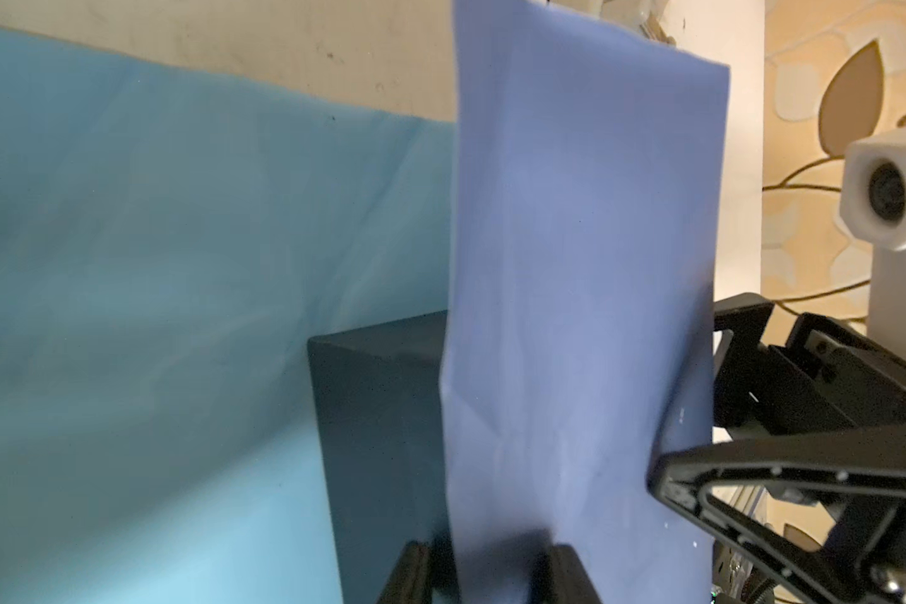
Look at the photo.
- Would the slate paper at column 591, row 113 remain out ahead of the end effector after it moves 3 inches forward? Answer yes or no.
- No
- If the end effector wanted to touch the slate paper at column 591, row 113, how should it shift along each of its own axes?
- Right: 0.8 inches, up: 3.4 inches, forward: 1.2 inches
